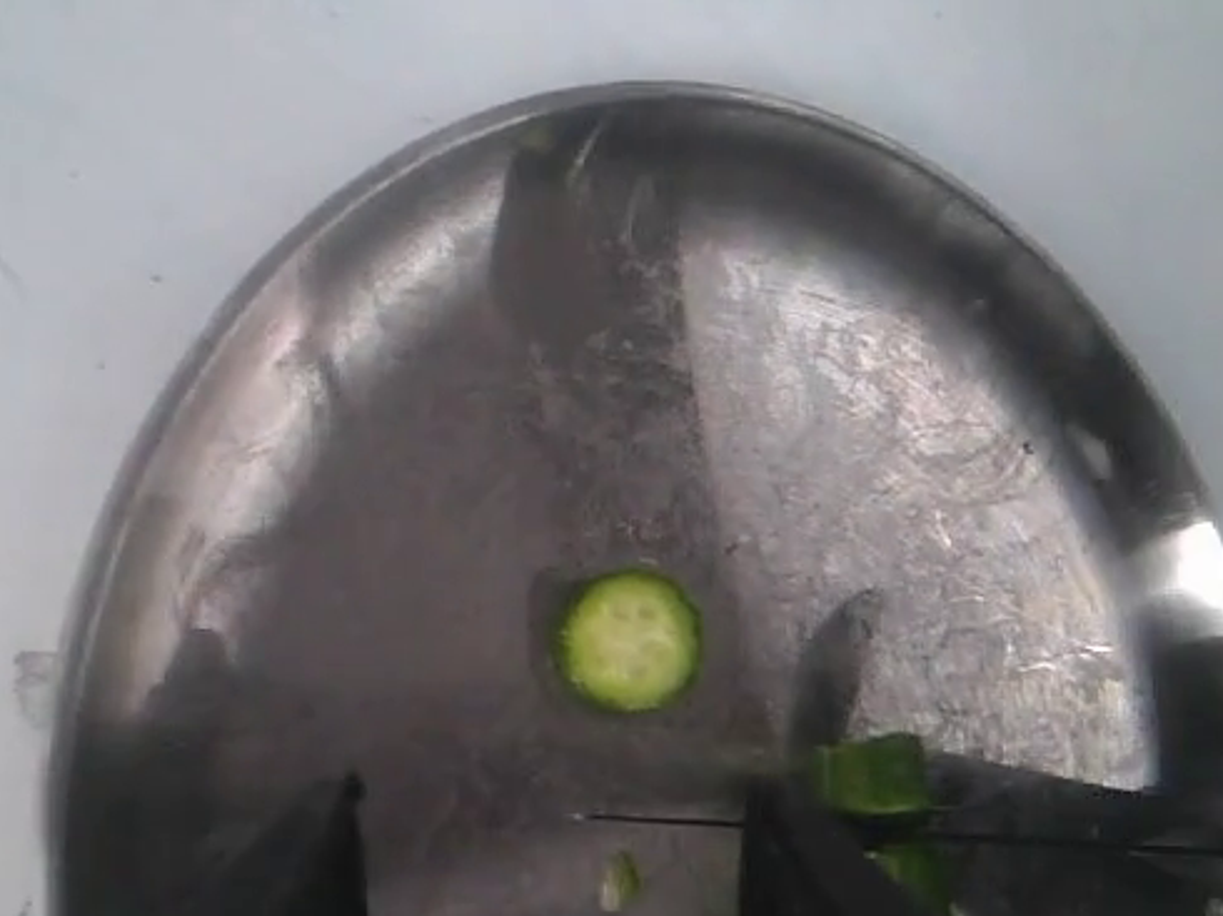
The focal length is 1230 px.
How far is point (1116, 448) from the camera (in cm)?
27.2
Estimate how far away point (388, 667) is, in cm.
19.1
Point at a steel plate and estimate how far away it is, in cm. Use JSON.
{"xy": [690, 330], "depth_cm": 23.1}
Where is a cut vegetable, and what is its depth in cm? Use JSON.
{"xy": [630, 630], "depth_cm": 19.5}
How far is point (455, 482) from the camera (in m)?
0.20
